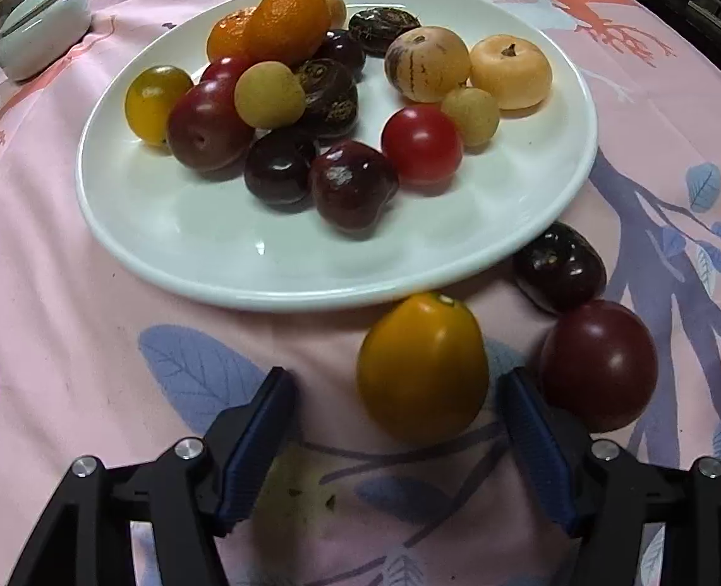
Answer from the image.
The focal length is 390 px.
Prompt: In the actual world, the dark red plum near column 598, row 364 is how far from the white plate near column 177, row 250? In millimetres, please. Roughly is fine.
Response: 145

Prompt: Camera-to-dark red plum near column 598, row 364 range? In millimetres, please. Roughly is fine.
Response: 90

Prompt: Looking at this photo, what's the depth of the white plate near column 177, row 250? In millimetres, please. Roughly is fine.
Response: 135

